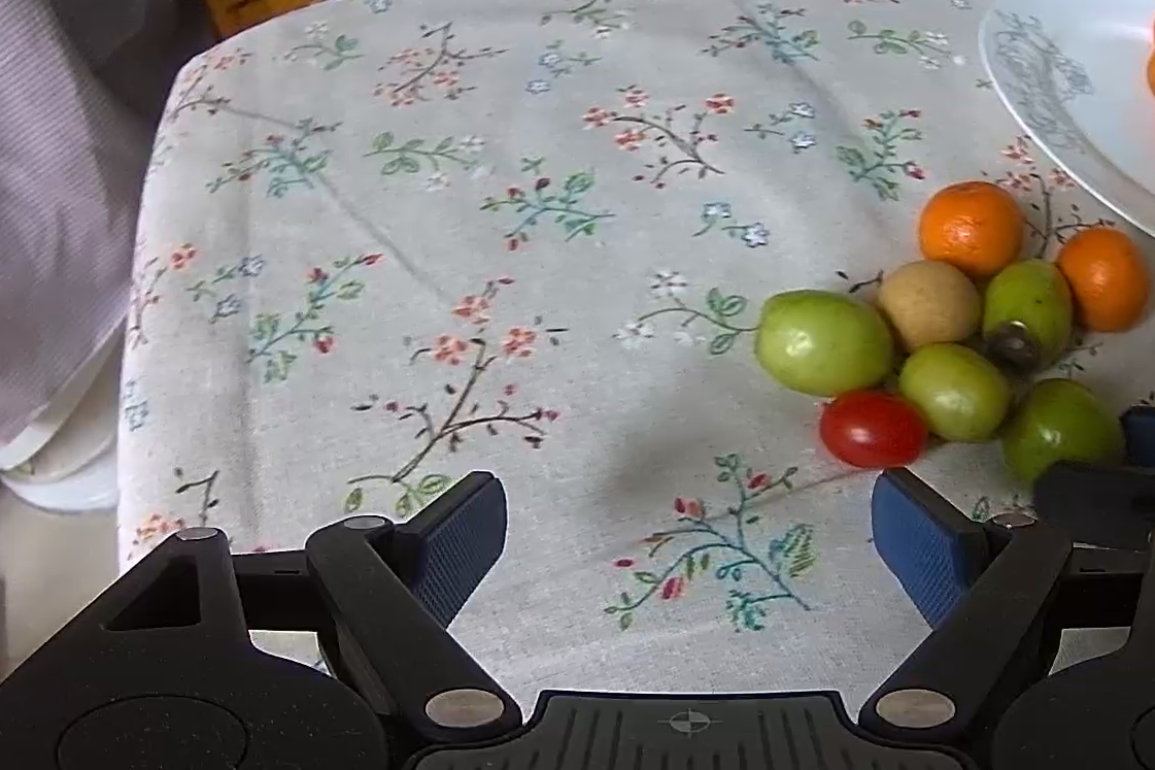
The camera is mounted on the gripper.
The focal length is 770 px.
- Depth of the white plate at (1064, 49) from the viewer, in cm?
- ~31.0 centimetres.
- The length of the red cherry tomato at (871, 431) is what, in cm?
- ~2.7 centimetres.
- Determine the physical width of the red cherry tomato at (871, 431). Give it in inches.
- ~0.8 inches.
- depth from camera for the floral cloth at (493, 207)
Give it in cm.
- ~24.7 centimetres.
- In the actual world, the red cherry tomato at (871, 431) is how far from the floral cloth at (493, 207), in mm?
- ~142 millimetres.
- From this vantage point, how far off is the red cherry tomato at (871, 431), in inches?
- ~7.2 inches.
